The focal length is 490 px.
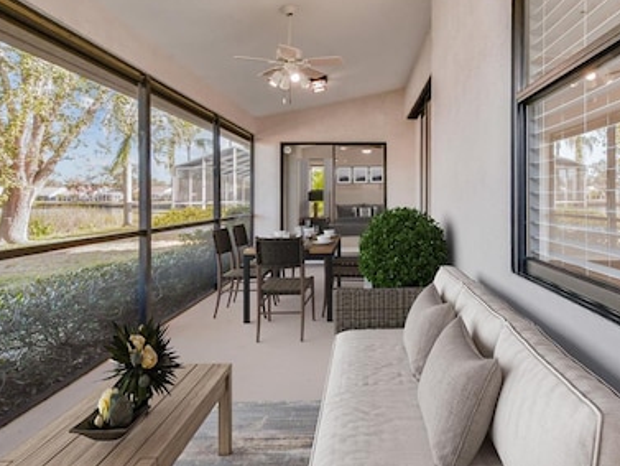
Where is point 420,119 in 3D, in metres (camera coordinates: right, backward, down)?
(1.73, -7.38, -1.77)

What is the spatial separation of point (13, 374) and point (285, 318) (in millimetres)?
2443

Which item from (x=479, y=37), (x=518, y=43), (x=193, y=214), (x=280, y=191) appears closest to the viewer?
(x=518, y=43)

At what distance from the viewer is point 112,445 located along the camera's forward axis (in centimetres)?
171

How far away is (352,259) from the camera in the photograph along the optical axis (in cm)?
559

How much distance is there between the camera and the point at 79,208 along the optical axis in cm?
378

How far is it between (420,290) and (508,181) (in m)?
1.04

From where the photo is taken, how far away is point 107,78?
13.3ft

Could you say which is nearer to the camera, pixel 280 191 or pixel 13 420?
pixel 13 420

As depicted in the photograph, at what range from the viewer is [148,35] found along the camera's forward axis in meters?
4.34

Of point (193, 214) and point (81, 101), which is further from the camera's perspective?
point (193, 214)

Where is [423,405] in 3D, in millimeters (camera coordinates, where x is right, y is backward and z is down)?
(373, -1598, 554)

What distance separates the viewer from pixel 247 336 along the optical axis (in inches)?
177

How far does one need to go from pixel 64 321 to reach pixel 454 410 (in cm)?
306

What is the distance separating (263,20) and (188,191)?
2.20 metres

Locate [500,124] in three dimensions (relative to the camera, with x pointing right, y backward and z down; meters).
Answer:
(0.98, -2.37, -0.55)

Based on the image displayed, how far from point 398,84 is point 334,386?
21.9ft

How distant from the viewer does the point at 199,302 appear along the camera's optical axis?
5989 mm

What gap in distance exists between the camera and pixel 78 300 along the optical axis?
12.4ft

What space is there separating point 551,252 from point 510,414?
0.88 metres

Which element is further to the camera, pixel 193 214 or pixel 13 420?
pixel 193 214

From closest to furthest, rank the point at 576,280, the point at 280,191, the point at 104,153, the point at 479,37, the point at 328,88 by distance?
the point at 576,280
the point at 479,37
the point at 104,153
the point at 328,88
the point at 280,191

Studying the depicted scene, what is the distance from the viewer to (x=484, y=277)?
2.76m
